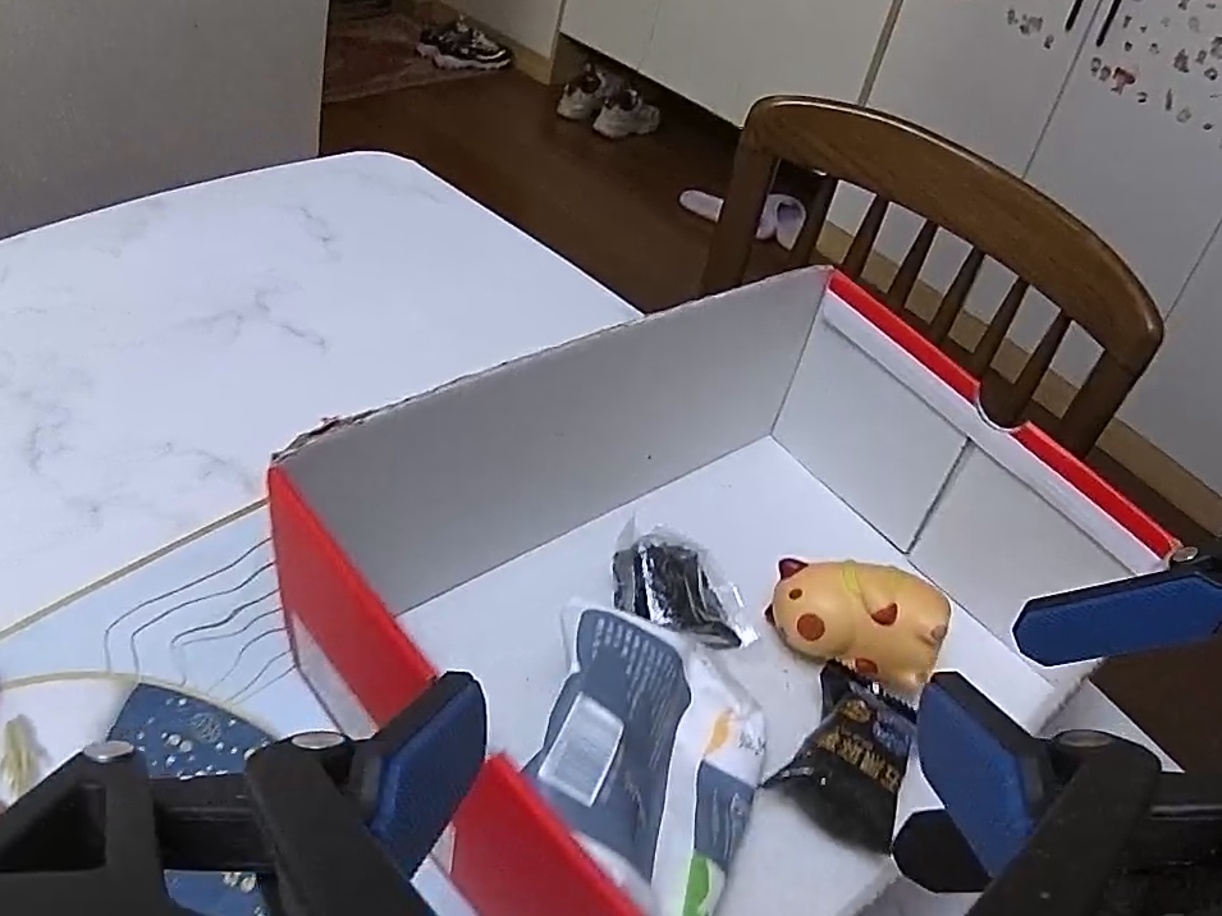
In image terms, the vertical direction the black snack packet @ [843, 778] must move to reach the yellow toy is up.
For it to be horizontally centred in the picture, the yellow toy would have to travel to the left.
